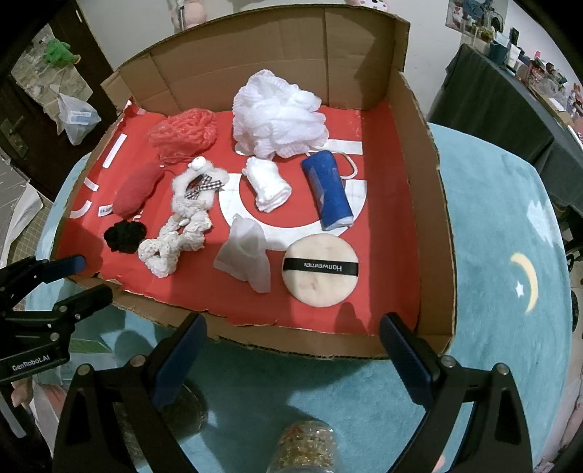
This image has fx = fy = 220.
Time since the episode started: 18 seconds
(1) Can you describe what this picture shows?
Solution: An open cardboard box with a red bottom sits on a light blue surface, holding soft items such as mesh puffs, small white bundles, a dark blue packet and a round pad with a black band, with black robot grippers nearby.
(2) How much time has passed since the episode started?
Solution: 18 seconds have passed since the episode started.
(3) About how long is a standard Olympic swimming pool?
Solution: A standard Olympic swimming pool is 50 metres long.
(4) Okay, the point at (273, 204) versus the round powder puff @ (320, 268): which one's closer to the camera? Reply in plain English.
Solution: Between the round powder puff @ (320, 268) and the point at (273, 204), the nearer to the camera turns out to be the round powder puff @ (320, 268).
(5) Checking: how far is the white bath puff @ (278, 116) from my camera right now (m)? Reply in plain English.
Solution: The distance from the camera to the white bath puff @ (278, 116) comes out to 0.160 m.
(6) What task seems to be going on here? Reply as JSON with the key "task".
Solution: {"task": "picking up or placing small soft items in an open cardboard box"}
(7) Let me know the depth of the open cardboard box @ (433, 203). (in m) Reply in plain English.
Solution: From the viewpoint of this photo, the open cardboard box @ (433, 203) is 0.109 m away.
